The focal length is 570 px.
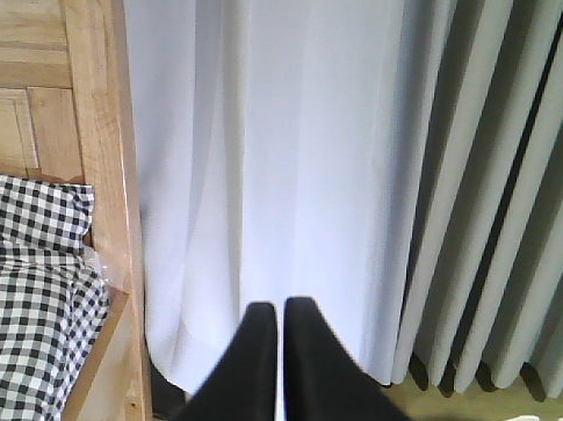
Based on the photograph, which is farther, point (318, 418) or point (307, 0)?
point (307, 0)

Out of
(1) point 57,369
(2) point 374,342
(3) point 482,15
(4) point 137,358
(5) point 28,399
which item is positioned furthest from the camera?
(2) point 374,342

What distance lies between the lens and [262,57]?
2.735ft

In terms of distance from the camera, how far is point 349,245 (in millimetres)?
986

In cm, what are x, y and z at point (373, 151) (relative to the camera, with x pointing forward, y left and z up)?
(91.8, -14.7, 9.4)

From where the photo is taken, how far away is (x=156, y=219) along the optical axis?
97.8 cm

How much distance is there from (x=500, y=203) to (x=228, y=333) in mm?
564

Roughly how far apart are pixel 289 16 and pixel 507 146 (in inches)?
18.00

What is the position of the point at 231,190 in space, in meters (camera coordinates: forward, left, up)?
(0.926, 0.080, 0.031)

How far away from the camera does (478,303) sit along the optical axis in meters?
1.197

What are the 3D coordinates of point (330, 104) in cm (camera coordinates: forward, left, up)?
(89.3, -7.6, 16.4)

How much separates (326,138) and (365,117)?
6.8cm

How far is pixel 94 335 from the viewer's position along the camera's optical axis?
2.691 ft

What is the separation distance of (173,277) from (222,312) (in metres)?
0.105

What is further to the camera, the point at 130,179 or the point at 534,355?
the point at 534,355

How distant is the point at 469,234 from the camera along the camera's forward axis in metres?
1.123

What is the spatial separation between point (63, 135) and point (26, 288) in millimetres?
229

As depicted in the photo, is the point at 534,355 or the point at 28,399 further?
the point at 534,355

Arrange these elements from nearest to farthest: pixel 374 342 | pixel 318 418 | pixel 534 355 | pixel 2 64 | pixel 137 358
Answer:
pixel 318 418 < pixel 2 64 < pixel 137 358 < pixel 374 342 < pixel 534 355

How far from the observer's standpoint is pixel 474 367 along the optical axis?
50.15 inches

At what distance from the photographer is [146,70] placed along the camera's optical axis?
89.5cm

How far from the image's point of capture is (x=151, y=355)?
3.378 feet

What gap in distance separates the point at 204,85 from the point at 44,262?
359 millimetres
